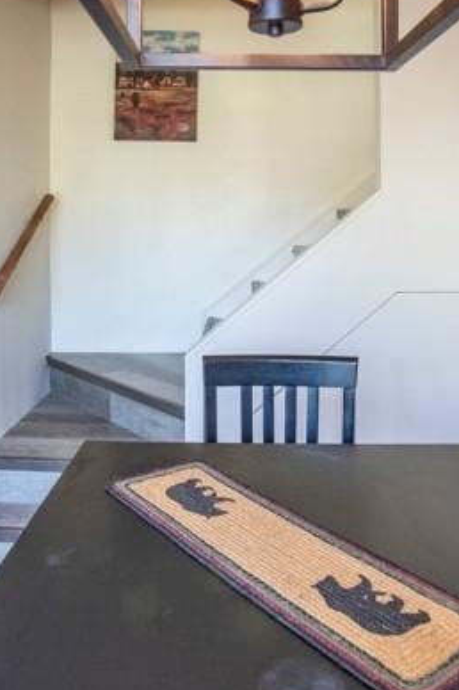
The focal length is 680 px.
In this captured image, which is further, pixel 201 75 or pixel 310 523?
pixel 201 75

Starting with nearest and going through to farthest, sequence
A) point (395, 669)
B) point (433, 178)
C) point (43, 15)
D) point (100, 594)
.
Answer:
point (395, 669)
point (100, 594)
point (433, 178)
point (43, 15)

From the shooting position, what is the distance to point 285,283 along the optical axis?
2.74 metres

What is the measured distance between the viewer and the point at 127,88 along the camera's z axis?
360 centimetres

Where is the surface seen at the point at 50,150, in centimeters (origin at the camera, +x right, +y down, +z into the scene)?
(-99, -108, 368)

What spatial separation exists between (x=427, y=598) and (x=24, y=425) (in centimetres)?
251

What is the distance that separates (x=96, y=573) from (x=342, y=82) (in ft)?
10.0

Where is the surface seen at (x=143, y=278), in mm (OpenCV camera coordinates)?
(-479, -385, 3811)

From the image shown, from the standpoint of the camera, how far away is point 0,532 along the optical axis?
2783 mm

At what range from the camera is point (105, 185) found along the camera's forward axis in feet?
12.2

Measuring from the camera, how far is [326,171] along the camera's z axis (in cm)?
367

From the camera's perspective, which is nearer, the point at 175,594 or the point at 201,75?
the point at 175,594

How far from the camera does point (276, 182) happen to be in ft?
12.1

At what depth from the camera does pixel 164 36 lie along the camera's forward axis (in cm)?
349

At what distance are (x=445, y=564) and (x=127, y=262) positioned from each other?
2824 mm

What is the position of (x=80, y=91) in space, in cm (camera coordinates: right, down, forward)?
(-82, -140, 362)

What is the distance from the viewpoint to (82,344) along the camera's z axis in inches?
153

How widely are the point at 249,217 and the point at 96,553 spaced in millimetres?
2649

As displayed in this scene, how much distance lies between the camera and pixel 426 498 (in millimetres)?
1544

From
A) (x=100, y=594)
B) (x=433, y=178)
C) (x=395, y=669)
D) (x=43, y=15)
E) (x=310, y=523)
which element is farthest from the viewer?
(x=43, y=15)

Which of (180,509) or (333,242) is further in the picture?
(333,242)

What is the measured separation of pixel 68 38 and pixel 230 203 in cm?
128

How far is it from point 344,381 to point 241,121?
82.8 inches
